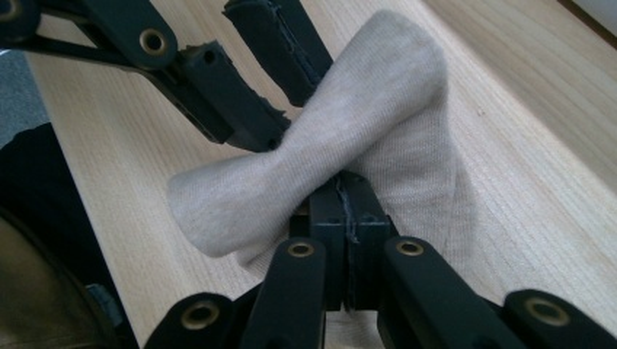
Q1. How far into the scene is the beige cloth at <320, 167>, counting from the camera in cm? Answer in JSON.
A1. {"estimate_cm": 7.9}

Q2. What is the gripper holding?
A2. A piece of greyish-beige fabric

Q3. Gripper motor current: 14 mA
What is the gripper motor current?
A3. 14 mA

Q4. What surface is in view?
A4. It is a light tabletop with a wood-grain look.

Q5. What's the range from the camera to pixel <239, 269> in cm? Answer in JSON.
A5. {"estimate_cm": 11.9}

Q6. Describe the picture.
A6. Black gripper jaws pinch a folded greyish-beige fabric on a light wood-grain table, with another black gripper beside it and part of a person's clothing seemingly visible at the left.

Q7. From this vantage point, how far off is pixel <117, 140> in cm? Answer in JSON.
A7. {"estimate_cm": 14.1}

